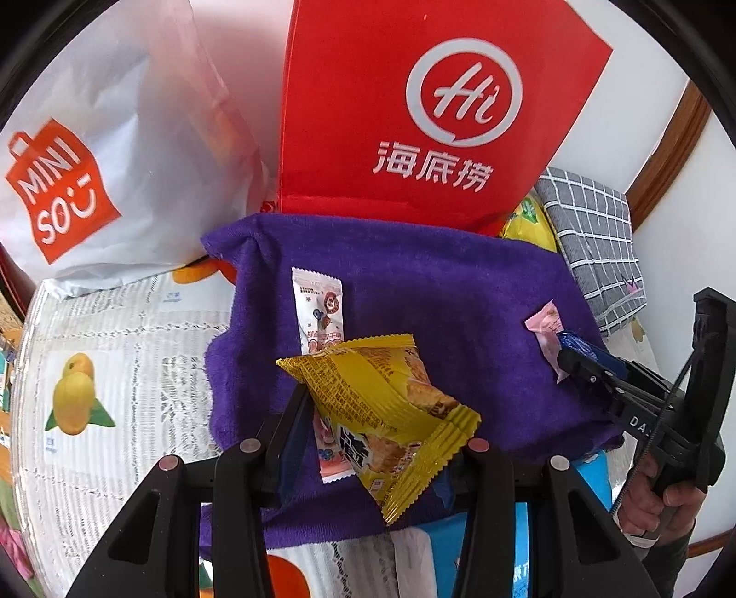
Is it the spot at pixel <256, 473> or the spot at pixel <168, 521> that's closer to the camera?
The spot at pixel <168, 521>
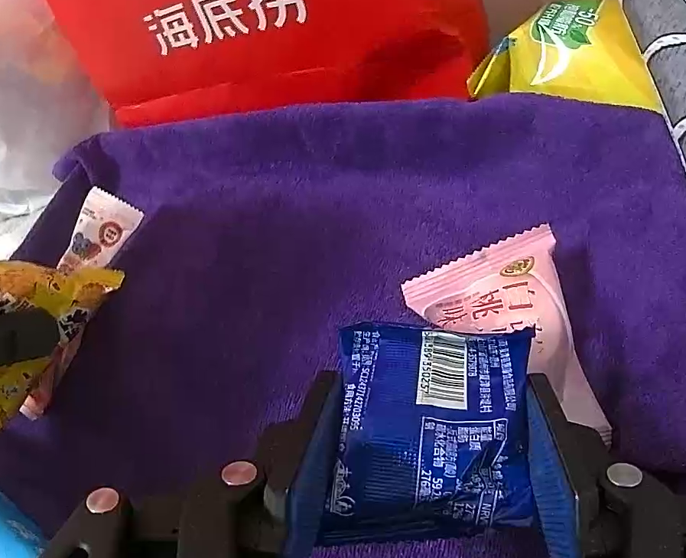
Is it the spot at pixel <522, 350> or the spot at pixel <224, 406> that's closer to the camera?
The spot at pixel <522, 350>
